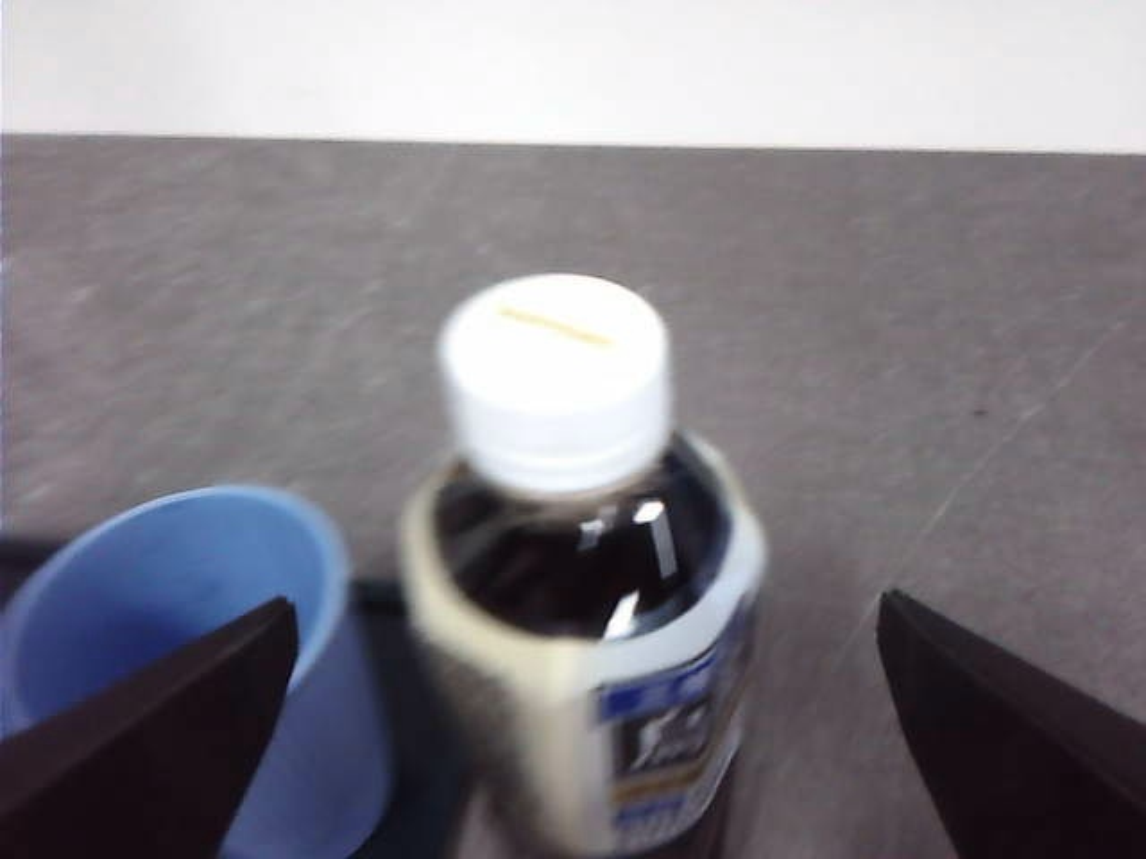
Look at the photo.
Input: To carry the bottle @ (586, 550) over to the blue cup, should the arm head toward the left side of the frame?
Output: Yes.
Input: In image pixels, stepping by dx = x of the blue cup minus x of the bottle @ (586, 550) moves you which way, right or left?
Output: Left.
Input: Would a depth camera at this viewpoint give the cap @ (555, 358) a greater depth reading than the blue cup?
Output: No.
